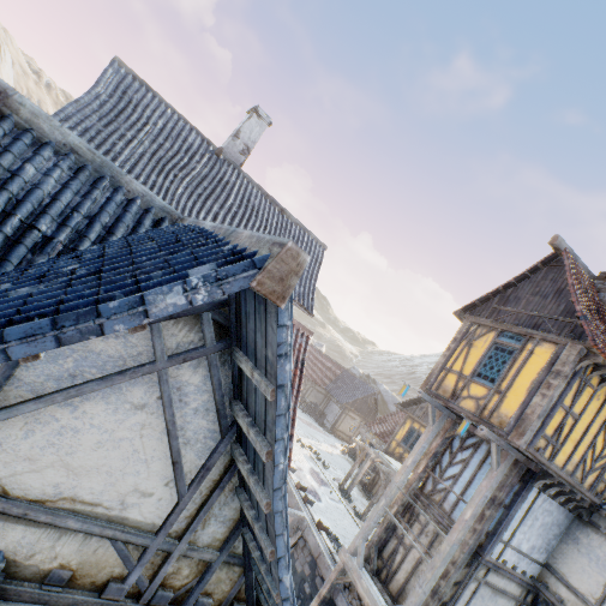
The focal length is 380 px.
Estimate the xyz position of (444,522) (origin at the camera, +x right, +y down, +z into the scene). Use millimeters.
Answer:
(4263, 6643, 11684)

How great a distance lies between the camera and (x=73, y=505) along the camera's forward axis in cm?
271

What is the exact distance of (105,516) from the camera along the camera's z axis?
284 centimetres

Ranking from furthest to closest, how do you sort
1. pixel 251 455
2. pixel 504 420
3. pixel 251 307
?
pixel 504 420
pixel 251 455
pixel 251 307

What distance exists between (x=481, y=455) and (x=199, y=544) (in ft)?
37.8

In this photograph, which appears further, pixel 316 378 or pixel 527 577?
pixel 316 378

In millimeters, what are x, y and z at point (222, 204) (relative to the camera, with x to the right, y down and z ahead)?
(-2877, -3495, 13589)

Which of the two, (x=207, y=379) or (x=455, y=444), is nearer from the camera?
(x=207, y=379)

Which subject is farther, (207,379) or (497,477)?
(497,477)

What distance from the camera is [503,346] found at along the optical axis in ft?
38.5

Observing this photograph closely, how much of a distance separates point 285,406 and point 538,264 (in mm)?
12636

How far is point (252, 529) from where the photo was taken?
325cm

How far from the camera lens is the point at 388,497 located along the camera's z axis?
12966 millimetres

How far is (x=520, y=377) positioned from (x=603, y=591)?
5772mm

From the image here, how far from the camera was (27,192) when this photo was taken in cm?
356

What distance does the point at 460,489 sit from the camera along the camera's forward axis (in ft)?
40.1

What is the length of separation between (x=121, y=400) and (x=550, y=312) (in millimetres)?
12034

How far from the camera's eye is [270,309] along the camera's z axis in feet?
7.30

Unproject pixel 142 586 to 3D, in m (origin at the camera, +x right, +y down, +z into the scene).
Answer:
(-1.32, 2.31, 3.10)

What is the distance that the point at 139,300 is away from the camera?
181 centimetres

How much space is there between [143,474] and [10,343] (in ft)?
5.70

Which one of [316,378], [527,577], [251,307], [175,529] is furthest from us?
[316,378]

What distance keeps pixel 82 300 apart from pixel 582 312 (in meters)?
11.9
